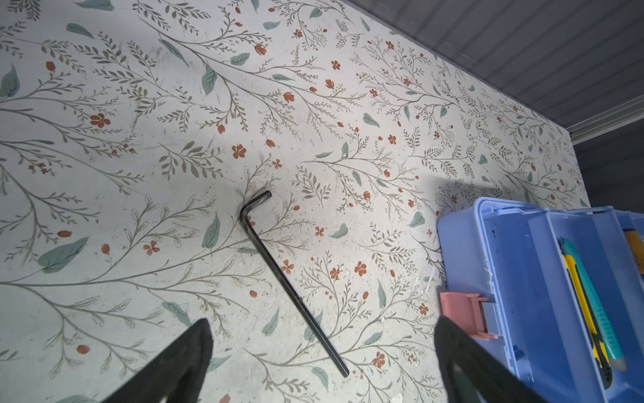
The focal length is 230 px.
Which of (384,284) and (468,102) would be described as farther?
(468,102)

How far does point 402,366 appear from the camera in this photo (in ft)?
0.88

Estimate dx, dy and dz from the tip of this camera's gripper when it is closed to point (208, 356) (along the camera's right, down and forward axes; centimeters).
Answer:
(-4.6, 0.9, -0.1)

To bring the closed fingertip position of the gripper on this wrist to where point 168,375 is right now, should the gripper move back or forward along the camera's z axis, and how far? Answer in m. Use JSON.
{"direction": "back", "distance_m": 0.025}

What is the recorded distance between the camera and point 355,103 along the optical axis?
13.97 inches

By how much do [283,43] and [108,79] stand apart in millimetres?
216

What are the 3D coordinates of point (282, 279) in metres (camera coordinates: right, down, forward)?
(-0.041, 0.076, 0.236)

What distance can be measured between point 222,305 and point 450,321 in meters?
0.20

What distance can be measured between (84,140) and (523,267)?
1.915ft

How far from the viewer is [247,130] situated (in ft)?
0.90

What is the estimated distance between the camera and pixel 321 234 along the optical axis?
275 mm

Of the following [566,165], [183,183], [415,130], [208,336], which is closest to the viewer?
[208,336]

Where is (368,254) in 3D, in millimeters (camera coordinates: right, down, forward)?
(59, 63, 292)

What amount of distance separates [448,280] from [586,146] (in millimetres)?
714

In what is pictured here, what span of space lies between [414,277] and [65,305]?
0.35m

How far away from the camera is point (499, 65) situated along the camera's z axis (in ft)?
1.75

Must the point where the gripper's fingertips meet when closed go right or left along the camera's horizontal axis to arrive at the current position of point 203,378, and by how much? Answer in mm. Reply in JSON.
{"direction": "left", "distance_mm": 46}

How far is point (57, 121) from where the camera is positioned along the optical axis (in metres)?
0.21

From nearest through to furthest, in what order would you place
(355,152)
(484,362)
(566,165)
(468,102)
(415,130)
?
(484,362), (355,152), (415,130), (468,102), (566,165)

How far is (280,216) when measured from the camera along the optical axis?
262 millimetres

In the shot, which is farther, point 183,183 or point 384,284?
point 384,284

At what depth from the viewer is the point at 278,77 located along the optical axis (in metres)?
0.31

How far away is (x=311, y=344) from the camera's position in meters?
0.24

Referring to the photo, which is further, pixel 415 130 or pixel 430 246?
pixel 415 130

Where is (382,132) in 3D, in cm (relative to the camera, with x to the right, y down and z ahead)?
(9.6, -10.3, 36.0)

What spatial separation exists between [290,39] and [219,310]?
35.1 centimetres

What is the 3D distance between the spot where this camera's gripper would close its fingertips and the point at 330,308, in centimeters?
17.3
